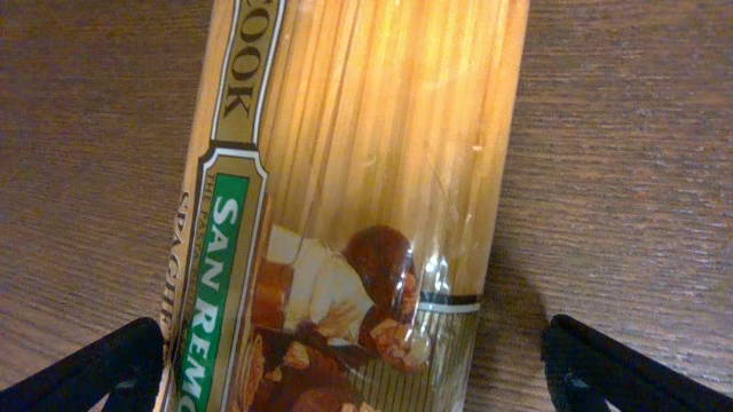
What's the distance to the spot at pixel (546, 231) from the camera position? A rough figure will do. Approx. 10 centimetres
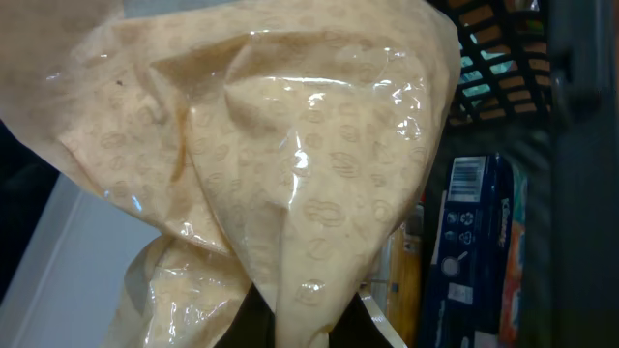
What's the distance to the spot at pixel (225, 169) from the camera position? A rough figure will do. Approx. 10 centimetres
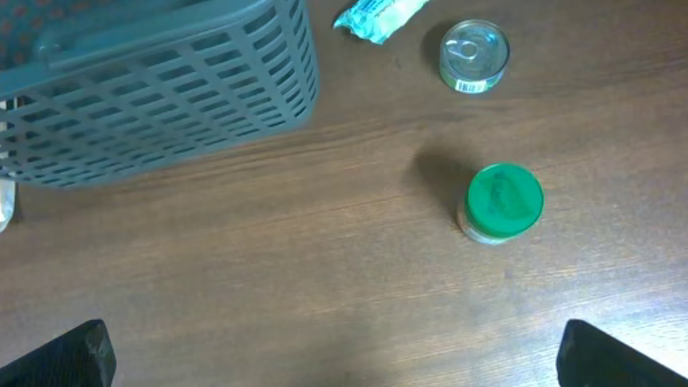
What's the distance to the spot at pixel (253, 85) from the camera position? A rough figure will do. Approx. 34 centimetres
